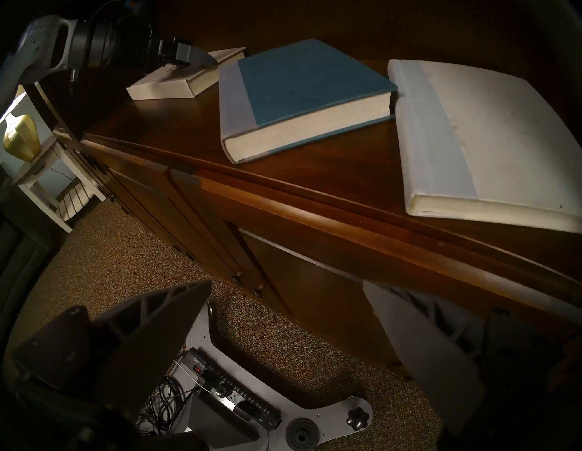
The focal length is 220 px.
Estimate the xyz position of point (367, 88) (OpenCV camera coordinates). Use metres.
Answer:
(0.071, -0.119, 0.181)

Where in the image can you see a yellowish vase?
[21, 138]

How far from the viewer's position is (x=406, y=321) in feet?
0.24

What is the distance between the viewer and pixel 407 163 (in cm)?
13.9

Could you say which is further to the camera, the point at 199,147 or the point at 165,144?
the point at 165,144

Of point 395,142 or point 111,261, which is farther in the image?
point 111,261

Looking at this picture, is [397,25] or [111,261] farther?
[111,261]

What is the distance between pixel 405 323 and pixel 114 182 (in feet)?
2.24

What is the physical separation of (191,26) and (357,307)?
0.62 metres

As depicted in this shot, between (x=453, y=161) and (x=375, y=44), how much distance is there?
0.27 metres

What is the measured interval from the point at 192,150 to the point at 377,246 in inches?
8.37

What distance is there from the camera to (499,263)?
0.11 metres

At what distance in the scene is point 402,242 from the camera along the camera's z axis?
136 mm

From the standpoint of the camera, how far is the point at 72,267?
124.0cm

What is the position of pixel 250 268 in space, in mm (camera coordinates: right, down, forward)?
(-64, 77, 383)

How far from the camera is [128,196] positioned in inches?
21.78

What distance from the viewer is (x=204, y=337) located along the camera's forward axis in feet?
2.52

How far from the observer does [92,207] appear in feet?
5.19

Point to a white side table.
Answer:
(53, 176)
